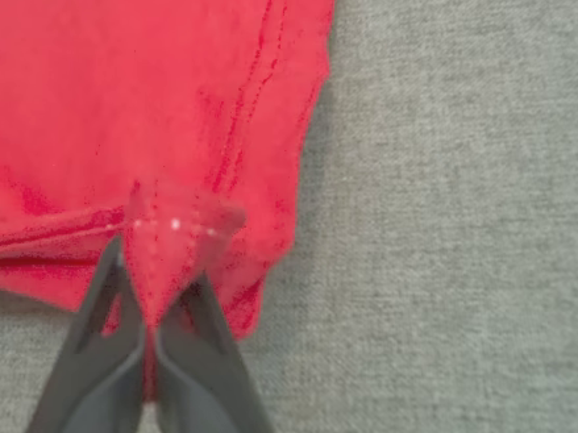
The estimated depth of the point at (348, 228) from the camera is 149 mm.
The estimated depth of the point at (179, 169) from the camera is 142 mm.
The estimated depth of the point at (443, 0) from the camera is 175 mm.
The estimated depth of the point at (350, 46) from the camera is 171 mm.
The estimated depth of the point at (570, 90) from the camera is 158 mm.
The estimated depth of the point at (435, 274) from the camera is 142 mm.
